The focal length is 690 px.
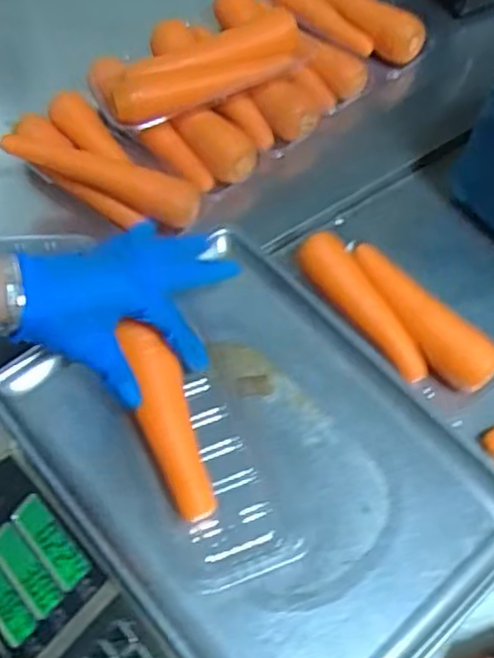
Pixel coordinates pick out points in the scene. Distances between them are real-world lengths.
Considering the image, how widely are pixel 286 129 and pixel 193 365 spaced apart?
348 millimetres

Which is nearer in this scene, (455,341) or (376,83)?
(455,341)

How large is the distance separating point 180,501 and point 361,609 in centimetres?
13.7

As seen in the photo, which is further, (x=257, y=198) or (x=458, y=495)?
(x=257, y=198)

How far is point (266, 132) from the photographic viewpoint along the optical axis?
0.744m

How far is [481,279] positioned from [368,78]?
272 millimetres

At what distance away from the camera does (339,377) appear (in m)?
0.529

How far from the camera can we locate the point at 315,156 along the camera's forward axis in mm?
792

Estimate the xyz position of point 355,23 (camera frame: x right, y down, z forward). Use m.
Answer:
(0.124, -0.348, 0.805)

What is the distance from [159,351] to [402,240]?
0.346 m

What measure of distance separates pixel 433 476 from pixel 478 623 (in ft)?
0.508

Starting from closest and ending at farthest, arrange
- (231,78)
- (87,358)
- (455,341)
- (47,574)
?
(87,358) → (47,574) → (455,341) → (231,78)

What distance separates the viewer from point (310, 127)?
2.471 feet

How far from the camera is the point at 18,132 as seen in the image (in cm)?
70.2

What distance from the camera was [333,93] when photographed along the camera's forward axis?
809mm

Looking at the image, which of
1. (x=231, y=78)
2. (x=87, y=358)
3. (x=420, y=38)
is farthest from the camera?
(x=420, y=38)

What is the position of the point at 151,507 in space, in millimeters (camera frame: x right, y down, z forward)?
(-65, 122, 469)

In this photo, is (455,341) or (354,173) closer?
(455,341)

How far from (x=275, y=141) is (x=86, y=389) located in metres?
0.372

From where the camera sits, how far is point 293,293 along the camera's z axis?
1.847ft

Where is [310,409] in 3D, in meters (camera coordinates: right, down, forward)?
(0.047, 0.061, 0.516)

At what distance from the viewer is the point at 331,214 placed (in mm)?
725

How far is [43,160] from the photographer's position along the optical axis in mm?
682
